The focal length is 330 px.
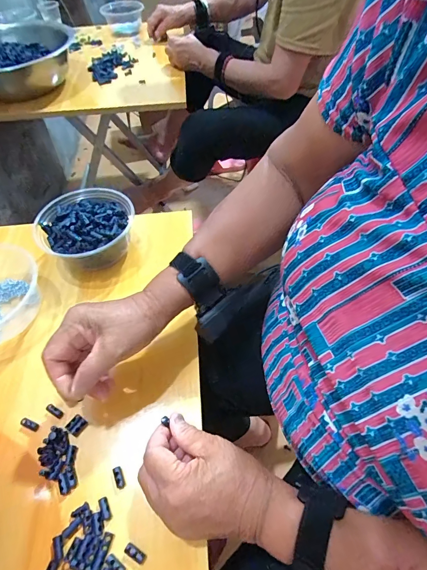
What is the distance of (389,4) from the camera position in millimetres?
193

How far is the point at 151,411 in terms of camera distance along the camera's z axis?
362 mm

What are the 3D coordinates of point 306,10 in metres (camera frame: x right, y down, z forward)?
(0.195, -0.572, 0.698)

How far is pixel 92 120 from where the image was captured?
3.163 feet

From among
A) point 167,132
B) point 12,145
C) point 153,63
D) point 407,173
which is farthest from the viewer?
point 167,132

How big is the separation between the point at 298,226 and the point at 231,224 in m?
0.10

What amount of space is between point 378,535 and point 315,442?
0.07 meters

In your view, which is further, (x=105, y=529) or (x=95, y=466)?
(x=95, y=466)

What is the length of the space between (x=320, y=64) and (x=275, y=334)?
0.76 meters

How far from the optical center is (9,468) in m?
0.33

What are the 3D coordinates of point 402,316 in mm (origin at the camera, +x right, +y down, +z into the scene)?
(112, 19, 189)

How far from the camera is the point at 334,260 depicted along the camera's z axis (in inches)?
8.58

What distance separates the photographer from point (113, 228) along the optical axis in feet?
1.49

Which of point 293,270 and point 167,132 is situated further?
point 167,132

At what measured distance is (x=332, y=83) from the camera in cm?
25.0

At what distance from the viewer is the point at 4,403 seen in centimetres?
37.3

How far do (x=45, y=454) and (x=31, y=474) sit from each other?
0.02m

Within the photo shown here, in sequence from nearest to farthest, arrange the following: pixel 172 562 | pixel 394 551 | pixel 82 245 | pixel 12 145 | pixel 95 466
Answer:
pixel 394 551, pixel 172 562, pixel 95 466, pixel 82 245, pixel 12 145

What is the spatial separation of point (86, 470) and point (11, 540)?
0.08 m

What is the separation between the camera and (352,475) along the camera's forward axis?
0.26 meters

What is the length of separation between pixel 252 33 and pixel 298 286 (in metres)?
2.54

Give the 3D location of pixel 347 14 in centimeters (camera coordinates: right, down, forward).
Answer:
(29.1, -58.1, 71.5)

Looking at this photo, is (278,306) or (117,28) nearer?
(278,306)
